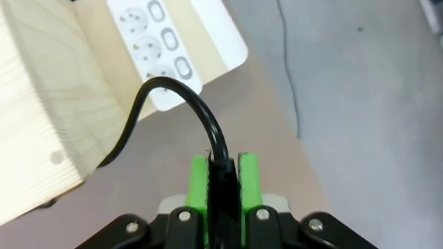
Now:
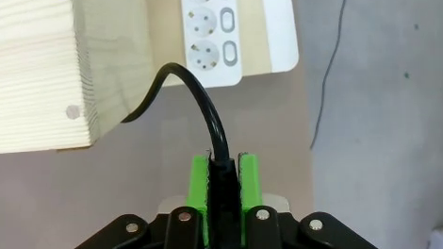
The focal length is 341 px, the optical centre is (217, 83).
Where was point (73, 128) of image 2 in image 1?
[62, 172]
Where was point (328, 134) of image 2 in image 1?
[310, 112]
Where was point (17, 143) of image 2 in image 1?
[20, 205]
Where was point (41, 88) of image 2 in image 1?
[23, 147]
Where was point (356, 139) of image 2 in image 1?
[338, 106]
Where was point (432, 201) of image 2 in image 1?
[432, 133]
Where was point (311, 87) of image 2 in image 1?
[276, 76]
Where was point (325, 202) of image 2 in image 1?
[333, 175]
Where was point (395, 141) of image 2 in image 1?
[374, 94]
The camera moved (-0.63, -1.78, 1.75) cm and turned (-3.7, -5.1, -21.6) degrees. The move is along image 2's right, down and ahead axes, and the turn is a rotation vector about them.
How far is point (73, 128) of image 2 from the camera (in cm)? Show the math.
In image 1: (62, 172)
Lens distortion: too large to triangulate
Estimated depth ≈ 17.1 cm
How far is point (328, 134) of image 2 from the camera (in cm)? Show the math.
In image 1: (310, 112)
Lens distortion: too large to triangulate
Estimated depth ≈ 147.9 cm
